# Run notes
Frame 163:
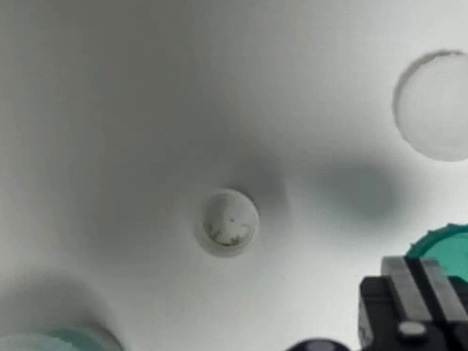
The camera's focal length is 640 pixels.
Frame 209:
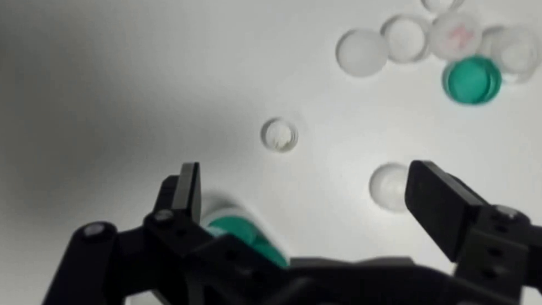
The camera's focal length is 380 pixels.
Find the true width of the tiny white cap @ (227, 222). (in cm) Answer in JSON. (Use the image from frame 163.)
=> {"estimate_cm": 2.5}
